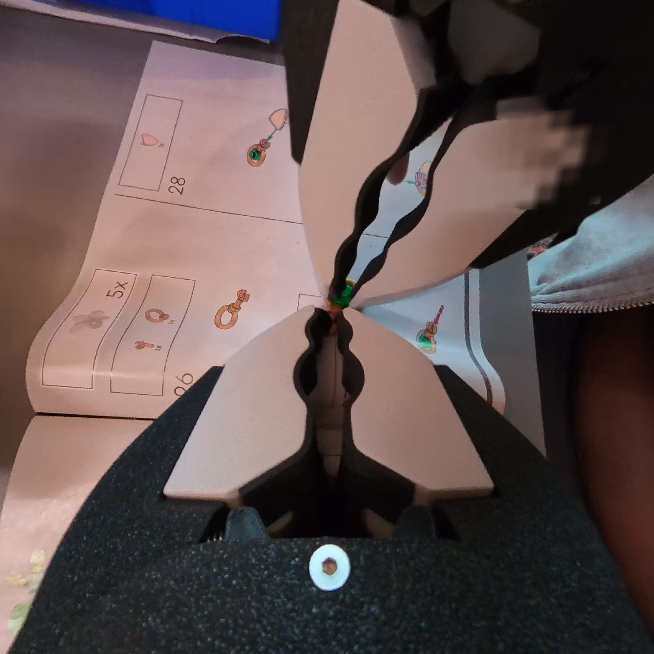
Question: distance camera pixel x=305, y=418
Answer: 79 millimetres.

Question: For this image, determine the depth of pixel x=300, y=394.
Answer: 89 millimetres.

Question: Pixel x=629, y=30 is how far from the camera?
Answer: 59 millimetres.

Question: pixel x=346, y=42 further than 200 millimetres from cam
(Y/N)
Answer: N.

